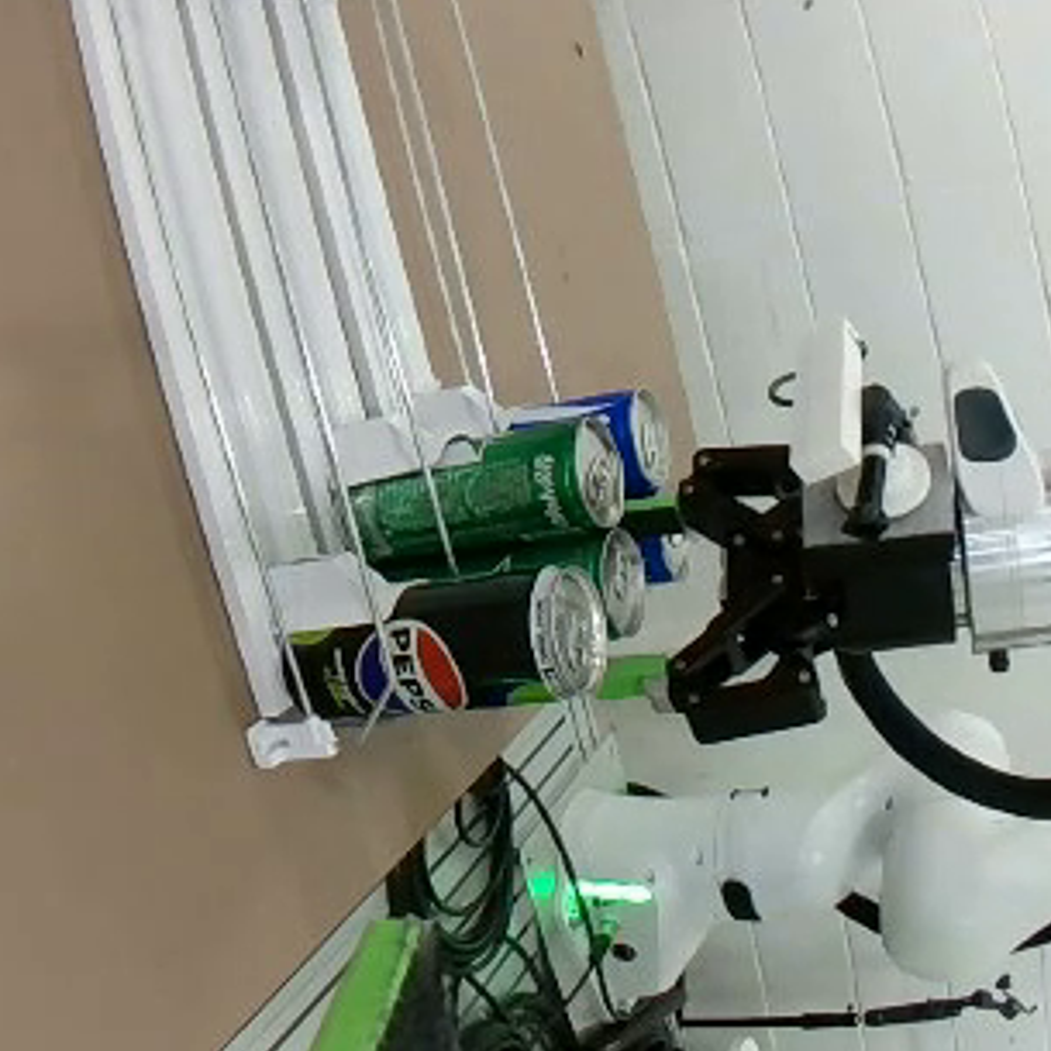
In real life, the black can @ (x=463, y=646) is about 13 cm long.
